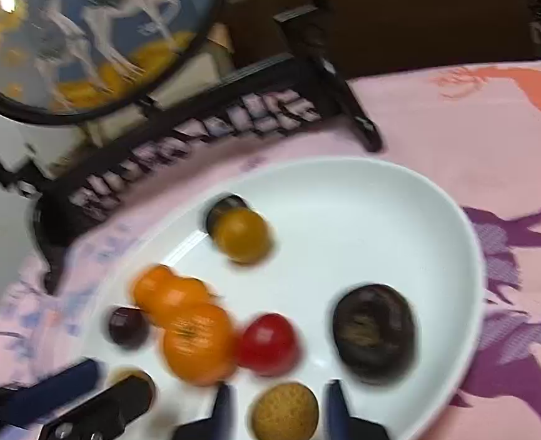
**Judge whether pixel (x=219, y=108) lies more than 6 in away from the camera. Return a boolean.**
true

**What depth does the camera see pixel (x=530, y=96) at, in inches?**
The depth is 12.7 in.

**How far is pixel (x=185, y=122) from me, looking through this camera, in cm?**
That's 38.4 cm.

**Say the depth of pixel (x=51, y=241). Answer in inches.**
The camera is 15.8 in from pixel (x=51, y=241).

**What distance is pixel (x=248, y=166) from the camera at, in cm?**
Roughly 39.8 cm from the viewpoint.

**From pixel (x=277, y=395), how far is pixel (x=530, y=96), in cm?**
About 38.3 cm.

